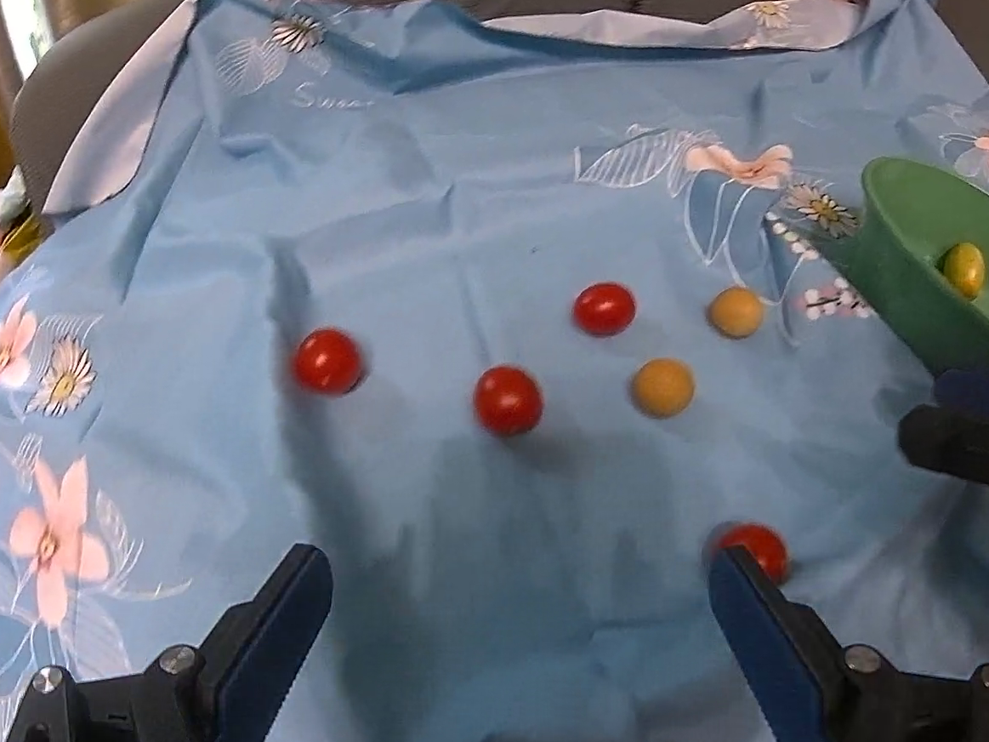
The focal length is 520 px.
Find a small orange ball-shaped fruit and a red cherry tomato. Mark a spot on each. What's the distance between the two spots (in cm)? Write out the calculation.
Small orange ball-shaped fruit: at (661, 389), depth ≈ 21.4 cm
Red cherry tomato: at (509, 404), depth ≈ 20.8 cm
Difference across the image ≈ 6.3 cm
Depth difference = 21.4 - 20.8 = 0.6 cm
Straight-line distance = sqrt(difference across the image^2 + depth difference^2) = sqrt(6.3^2 + 0.6^2) = 6.3 cm
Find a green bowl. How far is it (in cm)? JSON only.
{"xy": [892, 247], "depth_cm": 19.7}
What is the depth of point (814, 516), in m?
0.189
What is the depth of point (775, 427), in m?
0.221
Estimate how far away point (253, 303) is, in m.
0.230
